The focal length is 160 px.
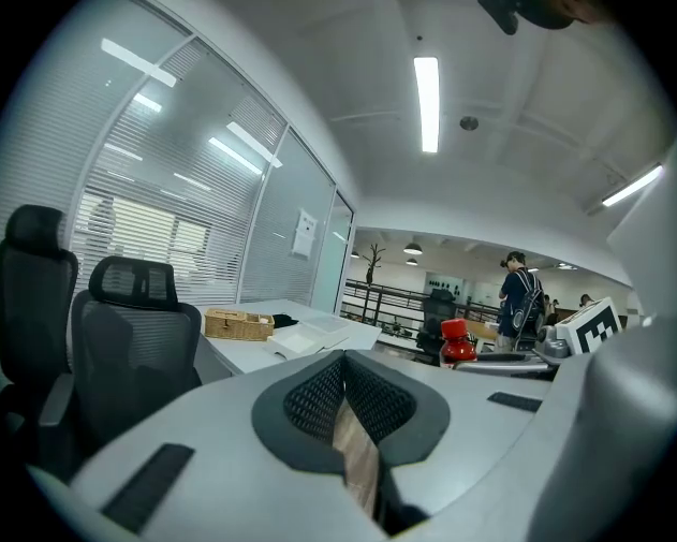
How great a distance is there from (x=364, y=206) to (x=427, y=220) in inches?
47.56

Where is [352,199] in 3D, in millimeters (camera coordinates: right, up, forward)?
(237, 1233, 2632)

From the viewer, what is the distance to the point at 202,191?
2.392ft

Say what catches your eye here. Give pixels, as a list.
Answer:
- person (516, 299)

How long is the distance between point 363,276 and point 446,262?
93.66 inches

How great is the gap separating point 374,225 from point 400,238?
6.221 feet

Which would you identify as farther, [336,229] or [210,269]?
[336,229]

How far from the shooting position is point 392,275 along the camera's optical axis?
447.8 centimetres

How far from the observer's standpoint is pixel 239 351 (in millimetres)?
531

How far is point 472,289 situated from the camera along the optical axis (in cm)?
361.6

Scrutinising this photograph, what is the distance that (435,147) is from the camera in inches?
58.24

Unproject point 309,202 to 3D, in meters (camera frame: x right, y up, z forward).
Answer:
(-0.318, 0.754, 1.684)

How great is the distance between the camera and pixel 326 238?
217.8 cm

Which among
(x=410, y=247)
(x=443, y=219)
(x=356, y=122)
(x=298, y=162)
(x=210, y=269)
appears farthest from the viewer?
(x=410, y=247)

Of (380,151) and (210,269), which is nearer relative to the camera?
(210,269)

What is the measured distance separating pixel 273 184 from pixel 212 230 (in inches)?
24.83

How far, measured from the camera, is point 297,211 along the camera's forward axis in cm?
154.6

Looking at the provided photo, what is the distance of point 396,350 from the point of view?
2519 millimetres
